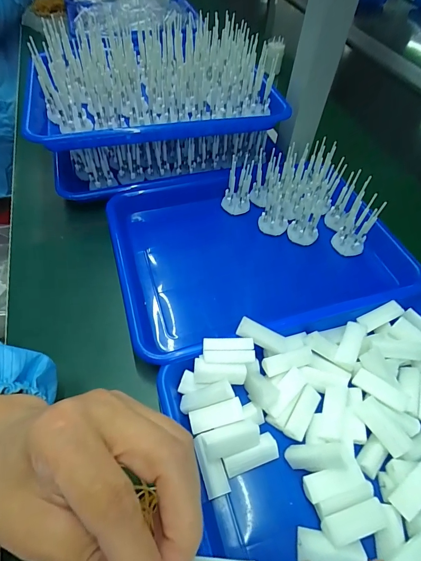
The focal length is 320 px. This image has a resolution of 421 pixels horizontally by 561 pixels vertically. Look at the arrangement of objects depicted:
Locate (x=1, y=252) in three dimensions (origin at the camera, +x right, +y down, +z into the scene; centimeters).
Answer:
(-69.8, -9.3, 108.5)

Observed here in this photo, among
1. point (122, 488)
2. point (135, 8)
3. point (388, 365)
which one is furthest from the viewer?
point (135, 8)

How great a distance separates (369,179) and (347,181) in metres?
0.027

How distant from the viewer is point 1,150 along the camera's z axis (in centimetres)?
97.3

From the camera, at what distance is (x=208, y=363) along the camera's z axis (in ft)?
0.938

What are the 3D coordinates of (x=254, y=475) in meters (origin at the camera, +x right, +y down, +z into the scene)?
(0.036, 0.161, 0.268)

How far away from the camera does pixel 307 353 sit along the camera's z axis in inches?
11.99

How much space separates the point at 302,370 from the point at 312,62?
376 mm

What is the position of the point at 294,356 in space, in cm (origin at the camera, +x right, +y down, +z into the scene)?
(7.8, 7.1, 30.1)

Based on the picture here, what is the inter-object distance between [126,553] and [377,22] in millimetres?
1678

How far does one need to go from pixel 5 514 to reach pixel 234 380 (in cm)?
18.6

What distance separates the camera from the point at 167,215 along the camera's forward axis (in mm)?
459

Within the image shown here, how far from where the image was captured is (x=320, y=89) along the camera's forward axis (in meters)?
0.434

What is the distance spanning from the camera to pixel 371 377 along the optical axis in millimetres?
303

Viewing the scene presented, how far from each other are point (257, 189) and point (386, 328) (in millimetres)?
244

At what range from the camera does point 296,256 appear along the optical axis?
43.2 centimetres

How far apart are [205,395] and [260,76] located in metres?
0.409

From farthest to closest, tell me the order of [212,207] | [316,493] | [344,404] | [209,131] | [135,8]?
[135,8] > [212,207] > [209,131] > [344,404] > [316,493]

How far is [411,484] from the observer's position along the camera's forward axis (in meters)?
0.244

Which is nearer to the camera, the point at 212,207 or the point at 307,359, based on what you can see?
the point at 307,359

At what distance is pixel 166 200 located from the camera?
44.9 cm

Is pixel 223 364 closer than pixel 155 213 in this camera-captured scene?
Yes

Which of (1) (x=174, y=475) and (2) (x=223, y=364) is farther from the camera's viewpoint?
(2) (x=223, y=364)
